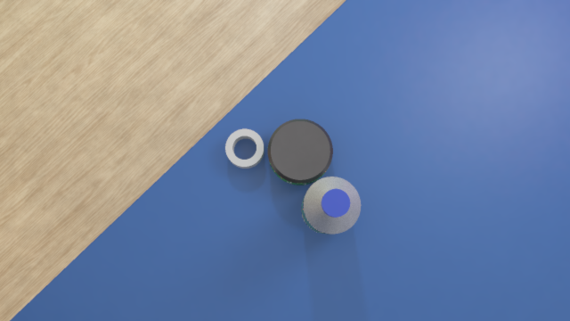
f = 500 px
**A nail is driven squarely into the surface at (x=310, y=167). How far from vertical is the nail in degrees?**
0

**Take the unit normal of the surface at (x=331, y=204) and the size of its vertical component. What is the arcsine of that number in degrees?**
90

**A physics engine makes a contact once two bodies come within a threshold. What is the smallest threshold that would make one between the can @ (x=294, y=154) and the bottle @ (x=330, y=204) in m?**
0.006

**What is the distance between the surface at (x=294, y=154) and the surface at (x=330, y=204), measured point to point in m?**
0.132

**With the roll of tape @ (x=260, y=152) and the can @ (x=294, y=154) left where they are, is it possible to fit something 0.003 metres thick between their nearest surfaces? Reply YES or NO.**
YES

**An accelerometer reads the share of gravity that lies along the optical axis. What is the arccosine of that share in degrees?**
8

